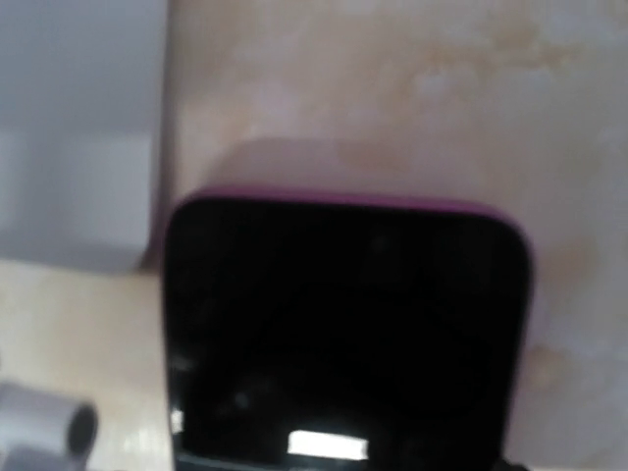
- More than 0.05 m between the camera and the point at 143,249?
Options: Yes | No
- Yes
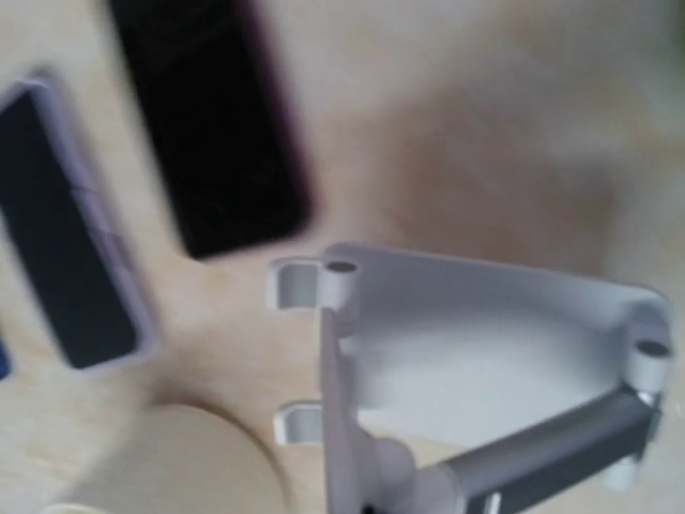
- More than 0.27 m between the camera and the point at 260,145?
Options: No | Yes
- No
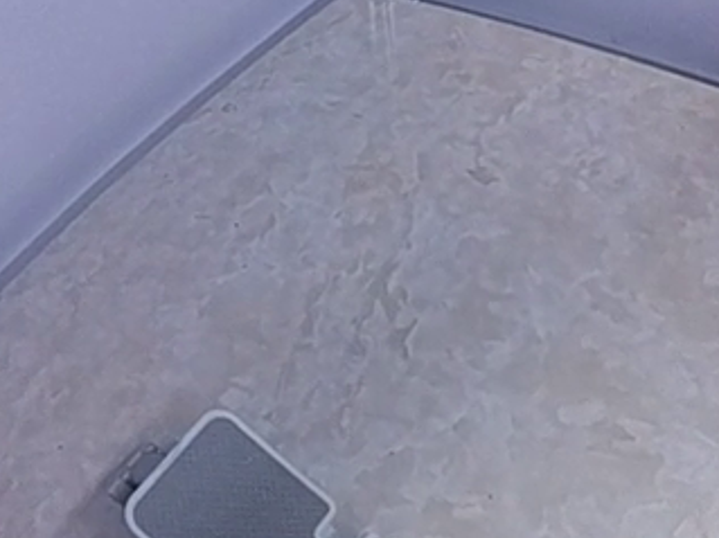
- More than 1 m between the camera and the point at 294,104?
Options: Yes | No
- No
